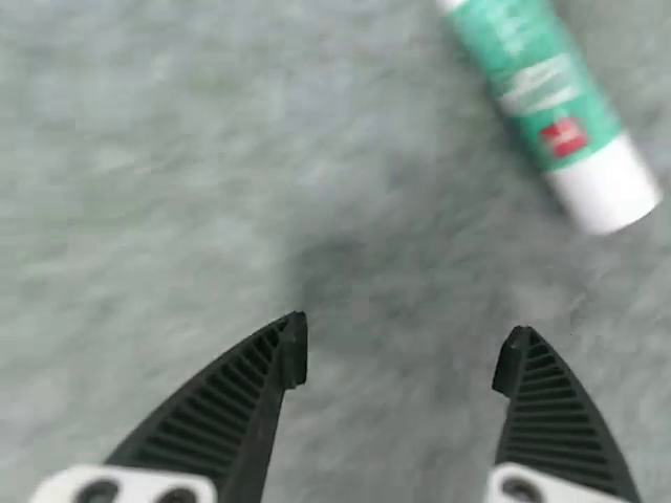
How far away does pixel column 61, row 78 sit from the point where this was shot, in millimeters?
~119 millimeters
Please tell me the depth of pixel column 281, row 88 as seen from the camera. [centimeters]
~12.6 centimeters
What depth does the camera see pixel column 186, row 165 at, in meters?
~0.125 meters
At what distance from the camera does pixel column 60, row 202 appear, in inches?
~4.8 inches
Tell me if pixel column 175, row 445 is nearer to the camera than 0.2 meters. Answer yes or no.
yes
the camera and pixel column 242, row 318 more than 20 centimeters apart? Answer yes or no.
no
